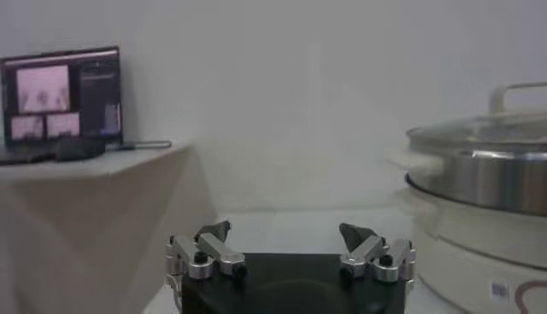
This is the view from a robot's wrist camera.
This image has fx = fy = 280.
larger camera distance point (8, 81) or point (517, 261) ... Point (8, 81).
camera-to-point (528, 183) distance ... 28 cm.
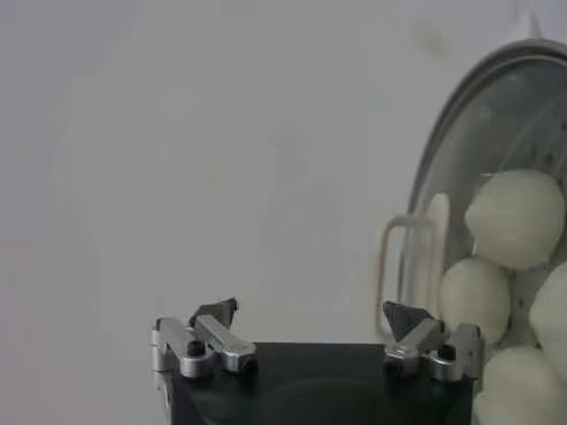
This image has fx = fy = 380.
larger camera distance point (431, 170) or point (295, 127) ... Point (295, 127).
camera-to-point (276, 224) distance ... 59 cm.
